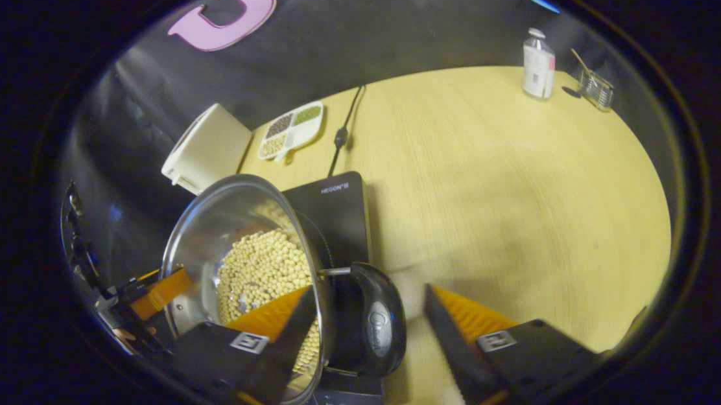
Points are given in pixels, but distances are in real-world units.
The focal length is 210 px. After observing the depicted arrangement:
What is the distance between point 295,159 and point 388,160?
0.176m

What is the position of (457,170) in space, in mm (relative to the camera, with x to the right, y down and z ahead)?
(122, -46, 242)

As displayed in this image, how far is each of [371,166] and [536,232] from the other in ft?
0.778

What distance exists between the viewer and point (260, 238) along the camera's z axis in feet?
0.688

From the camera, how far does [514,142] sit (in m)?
0.227

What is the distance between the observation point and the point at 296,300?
0.114m

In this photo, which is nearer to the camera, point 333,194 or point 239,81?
point 333,194

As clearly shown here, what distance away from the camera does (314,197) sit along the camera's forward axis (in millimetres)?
230

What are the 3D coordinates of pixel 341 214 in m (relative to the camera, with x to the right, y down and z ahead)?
(-0.019, 0.013, 0.209)

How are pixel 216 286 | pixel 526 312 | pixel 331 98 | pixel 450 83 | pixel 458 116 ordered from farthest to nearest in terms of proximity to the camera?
pixel 331 98 > pixel 450 83 > pixel 458 116 > pixel 216 286 > pixel 526 312

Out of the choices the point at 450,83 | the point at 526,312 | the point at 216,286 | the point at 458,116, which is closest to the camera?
the point at 526,312

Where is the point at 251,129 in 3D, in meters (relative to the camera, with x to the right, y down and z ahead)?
(-0.315, -0.238, 0.512)

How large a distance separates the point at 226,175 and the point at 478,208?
47.5cm

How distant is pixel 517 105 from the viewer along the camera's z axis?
0.253 m

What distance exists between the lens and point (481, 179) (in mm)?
224

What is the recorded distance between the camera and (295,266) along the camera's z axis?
0.183m

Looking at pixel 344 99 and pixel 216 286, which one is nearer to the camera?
pixel 216 286

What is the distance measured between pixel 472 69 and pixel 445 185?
38.7 centimetres

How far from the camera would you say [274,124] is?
44.4 cm

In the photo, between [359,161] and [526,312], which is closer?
[526,312]

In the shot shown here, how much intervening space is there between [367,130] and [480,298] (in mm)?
320

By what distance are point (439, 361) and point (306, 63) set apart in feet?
1.997

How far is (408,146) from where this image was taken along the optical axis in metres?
0.289
